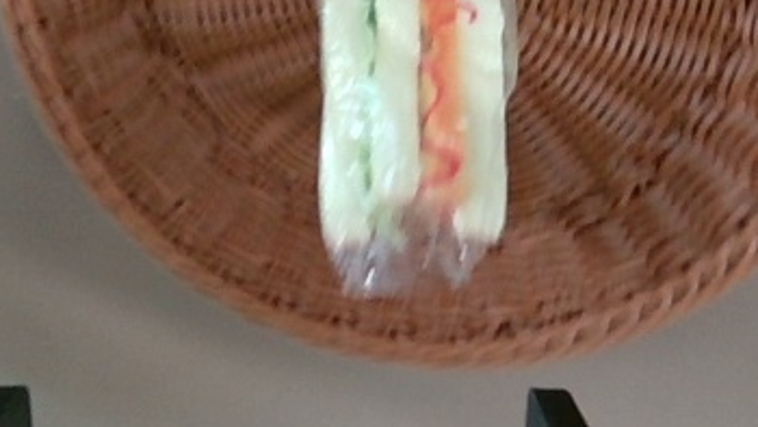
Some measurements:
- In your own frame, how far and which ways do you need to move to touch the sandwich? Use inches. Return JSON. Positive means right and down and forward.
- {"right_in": 1.2, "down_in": -2.8, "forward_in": 2.9}
